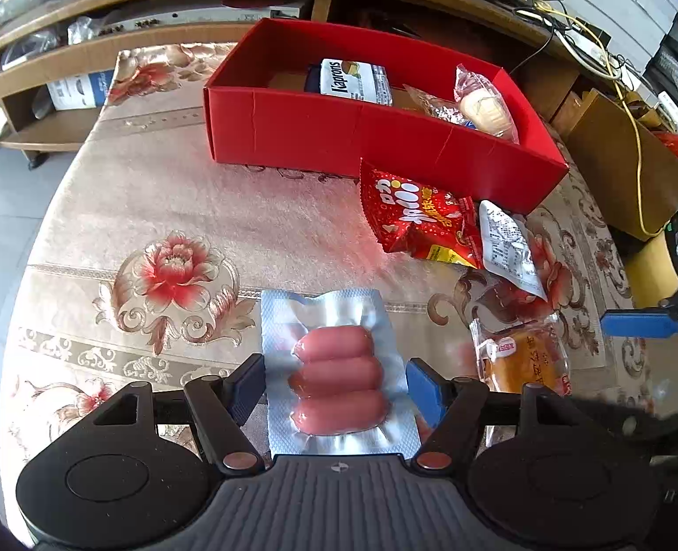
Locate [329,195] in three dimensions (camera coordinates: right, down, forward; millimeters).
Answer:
(-7, -59, 237)

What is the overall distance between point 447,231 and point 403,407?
119 millimetres

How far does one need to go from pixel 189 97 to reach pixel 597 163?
2.015ft

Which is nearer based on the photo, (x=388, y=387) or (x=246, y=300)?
(x=388, y=387)

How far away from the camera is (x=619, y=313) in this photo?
5.95 inches

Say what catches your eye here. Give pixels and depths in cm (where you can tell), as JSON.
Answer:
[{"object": "red chip bag", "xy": [419, 220], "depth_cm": 20.7}, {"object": "cardboard box", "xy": [617, 167]}, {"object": "white sachet", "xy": [507, 246], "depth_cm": 21.8}, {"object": "wrapped cake", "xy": [485, 108], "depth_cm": 25.7}, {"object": "red box", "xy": [384, 136], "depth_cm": 21.1}, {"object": "bread", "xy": [525, 365], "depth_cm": 17.2}]

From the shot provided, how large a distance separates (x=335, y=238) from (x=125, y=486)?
0.191 metres

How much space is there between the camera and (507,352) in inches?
6.88

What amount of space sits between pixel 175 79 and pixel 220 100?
189mm

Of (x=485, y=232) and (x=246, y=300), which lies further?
(x=485, y=232)

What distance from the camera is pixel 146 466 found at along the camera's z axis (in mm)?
50

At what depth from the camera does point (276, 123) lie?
0.204 m

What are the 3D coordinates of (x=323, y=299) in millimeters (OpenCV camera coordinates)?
(-7, 12, 162)

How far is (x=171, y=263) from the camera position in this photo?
18.8 cm

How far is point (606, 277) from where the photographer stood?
0.258 m

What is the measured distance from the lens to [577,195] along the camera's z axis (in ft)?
1.017

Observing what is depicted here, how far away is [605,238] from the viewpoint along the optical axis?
28.6 centimetres

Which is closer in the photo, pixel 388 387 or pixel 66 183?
pixel 388 387
